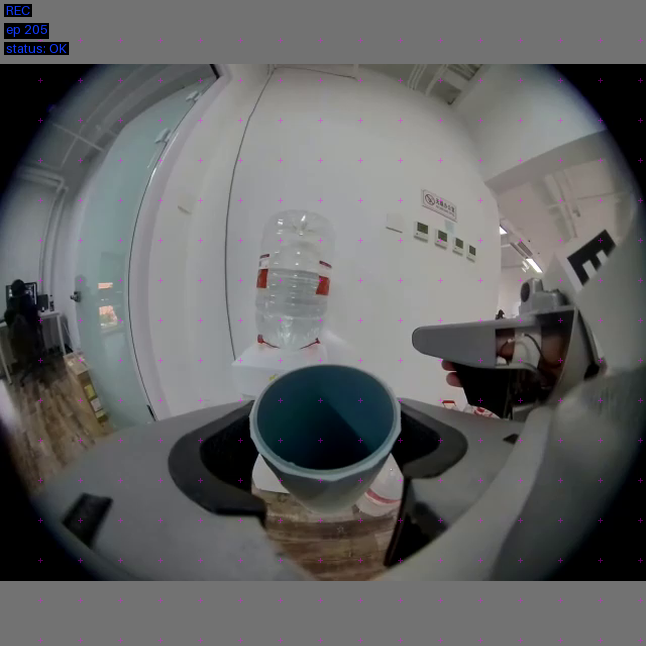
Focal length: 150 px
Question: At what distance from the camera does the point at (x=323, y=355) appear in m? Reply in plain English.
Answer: Roughly 0.567 metres from the viewpoint.

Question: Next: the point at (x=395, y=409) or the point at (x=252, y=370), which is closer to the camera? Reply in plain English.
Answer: The point at (x=395, y=409) is in front.

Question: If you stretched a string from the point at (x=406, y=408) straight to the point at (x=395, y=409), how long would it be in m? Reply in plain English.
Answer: Estimated: 0.008 metres.

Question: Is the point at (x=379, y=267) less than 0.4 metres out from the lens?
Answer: No.

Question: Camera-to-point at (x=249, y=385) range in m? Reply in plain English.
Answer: That's 0.422 metres.

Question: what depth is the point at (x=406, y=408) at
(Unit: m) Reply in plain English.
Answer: 0.064 metres or so.

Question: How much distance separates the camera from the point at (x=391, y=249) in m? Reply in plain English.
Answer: It's roughly 0.652 metres from the lens.

